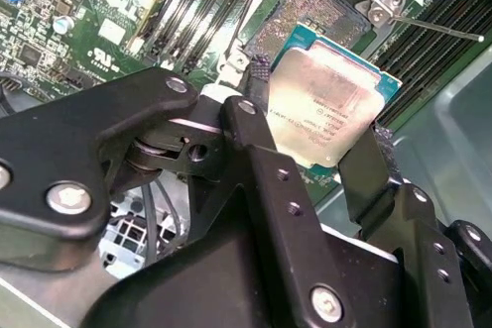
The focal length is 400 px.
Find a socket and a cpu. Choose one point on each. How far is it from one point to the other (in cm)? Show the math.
Socket: at (314, 15), depth ≈ 22.5 cm
Cpu: at (329, 99), depth ≈ 14.3 cm
Difference across the image ≈ 5.7 cm
Depth difference = 22.5 − 14.3 = 8.2 cm
Straight-line distance = √(difference across the image² + depth difference²) = √(5.7² + 8.2²) = 10.0 cm
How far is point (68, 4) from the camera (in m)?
0.224
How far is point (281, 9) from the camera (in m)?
0.223
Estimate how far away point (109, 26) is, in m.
0.233
